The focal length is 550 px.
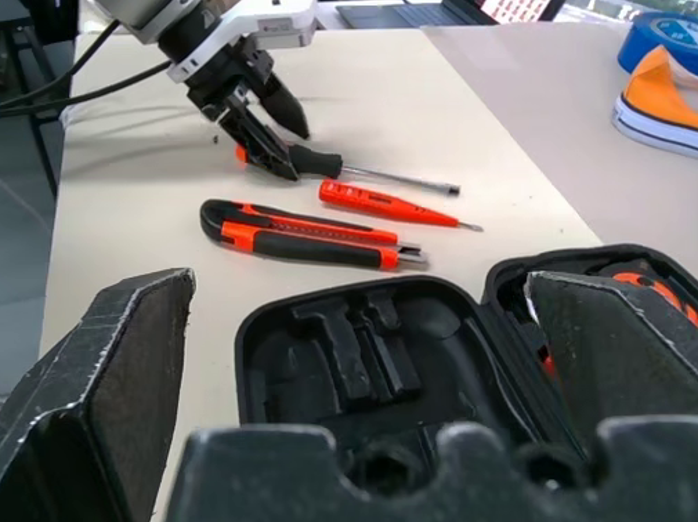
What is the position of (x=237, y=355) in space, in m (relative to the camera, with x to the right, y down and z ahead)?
(-0.058, 0.049, 0.281)

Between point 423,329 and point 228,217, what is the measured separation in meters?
0.149

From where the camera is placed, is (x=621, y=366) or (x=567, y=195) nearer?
(x=621, y=366)

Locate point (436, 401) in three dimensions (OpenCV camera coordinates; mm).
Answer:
(44, 71, 280)

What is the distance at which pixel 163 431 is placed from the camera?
77 mm

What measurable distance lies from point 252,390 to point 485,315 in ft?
0.442

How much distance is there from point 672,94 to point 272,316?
1.314 ft

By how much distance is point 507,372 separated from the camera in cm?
28.5

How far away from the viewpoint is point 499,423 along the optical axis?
27.1 centimetres

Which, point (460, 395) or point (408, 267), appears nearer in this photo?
point (460, 395)

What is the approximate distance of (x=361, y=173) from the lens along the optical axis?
425mm

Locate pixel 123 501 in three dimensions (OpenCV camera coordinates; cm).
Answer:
(-2.6, 2.8, 6.2)

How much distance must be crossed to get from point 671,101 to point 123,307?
1.709 feet

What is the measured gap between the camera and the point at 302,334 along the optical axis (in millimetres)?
304

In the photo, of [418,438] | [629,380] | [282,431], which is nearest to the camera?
[282,431]

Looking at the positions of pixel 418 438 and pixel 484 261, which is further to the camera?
pixel 484 261

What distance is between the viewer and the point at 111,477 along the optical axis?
6.0 cm

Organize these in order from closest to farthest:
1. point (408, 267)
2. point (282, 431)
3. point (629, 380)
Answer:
1. point (282, 431)
2. point (629, 380)
3. point (408, 267)

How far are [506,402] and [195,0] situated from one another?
0.309 m

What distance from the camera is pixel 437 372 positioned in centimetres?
29.0

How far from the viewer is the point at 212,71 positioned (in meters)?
0.374

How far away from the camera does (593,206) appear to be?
414 millimetres

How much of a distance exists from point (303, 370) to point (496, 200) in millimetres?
209
